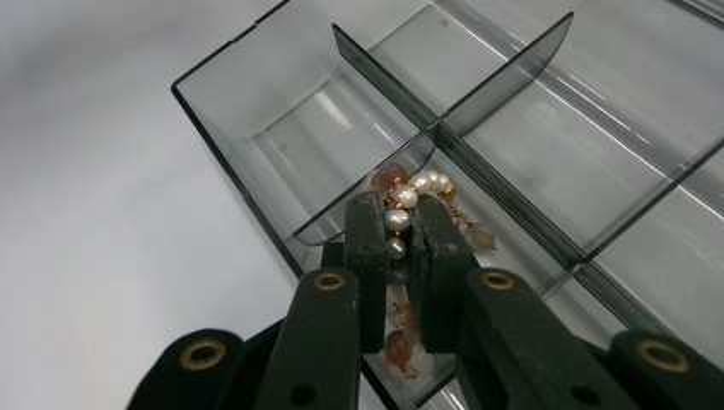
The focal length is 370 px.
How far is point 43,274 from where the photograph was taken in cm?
16.2

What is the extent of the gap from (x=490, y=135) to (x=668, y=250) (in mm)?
66

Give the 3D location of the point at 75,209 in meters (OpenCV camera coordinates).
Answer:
(-0.132, 0.002, 0.171)

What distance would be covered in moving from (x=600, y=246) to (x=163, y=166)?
0.176m

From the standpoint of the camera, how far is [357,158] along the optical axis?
5.76 inches

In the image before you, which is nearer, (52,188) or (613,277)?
(613,277)

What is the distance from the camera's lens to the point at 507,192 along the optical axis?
0.364 ft

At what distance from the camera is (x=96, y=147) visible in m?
0.181

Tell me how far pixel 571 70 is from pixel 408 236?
0.100 metres

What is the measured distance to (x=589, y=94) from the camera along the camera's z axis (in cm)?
13.6

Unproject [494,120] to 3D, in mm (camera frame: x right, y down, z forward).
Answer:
(50, -32, 140)

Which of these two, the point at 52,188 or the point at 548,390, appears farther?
the point at 52,188

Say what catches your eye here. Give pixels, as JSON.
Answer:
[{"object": "clear box", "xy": [256, 103]}, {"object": "bead bracelet", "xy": [402, 205]}]

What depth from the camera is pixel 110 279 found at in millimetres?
154

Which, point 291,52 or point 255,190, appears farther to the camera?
point 291,52

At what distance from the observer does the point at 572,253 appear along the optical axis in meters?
0.103

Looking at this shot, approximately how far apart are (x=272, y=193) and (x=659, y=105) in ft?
0.478

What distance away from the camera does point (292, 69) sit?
17.1 cm
